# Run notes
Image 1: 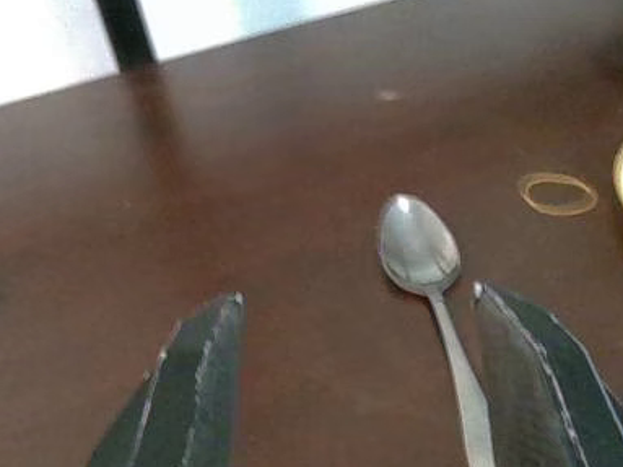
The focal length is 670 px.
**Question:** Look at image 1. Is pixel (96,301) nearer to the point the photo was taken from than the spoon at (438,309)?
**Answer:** no

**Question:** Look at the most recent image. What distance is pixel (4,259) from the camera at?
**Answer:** 440 mm

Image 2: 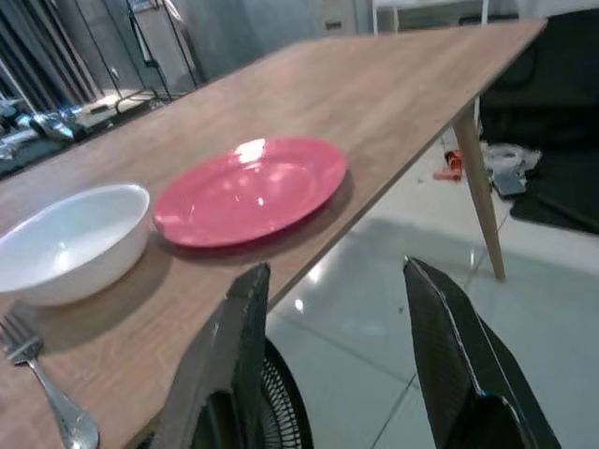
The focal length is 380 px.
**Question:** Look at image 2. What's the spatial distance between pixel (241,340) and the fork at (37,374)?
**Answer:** 267 mm

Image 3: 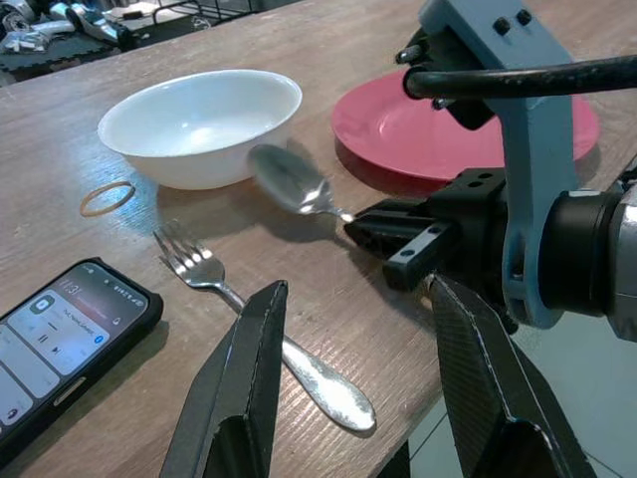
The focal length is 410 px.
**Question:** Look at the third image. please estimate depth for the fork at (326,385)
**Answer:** 200 mm

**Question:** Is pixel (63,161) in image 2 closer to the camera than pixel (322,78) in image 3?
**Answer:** no

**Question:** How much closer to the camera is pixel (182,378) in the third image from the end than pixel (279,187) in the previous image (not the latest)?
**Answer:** 311 mm

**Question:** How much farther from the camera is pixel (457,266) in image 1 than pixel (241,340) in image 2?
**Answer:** 272 mm

